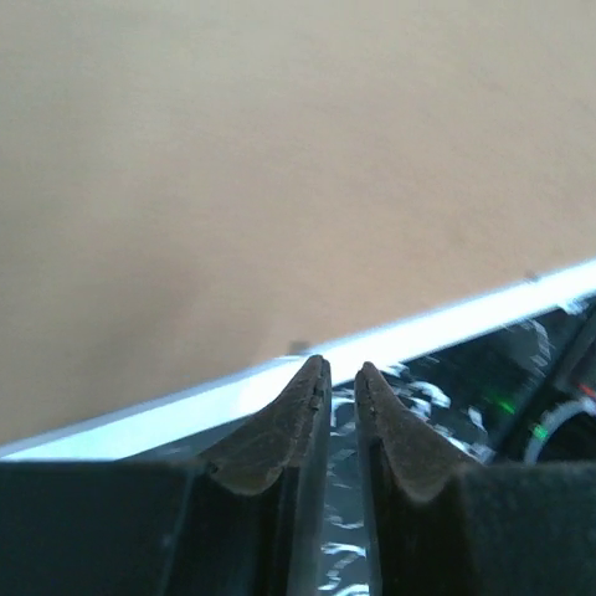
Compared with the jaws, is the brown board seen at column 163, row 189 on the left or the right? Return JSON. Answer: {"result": "left"}
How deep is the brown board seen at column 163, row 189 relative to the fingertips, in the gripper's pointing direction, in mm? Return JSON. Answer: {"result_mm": 56}
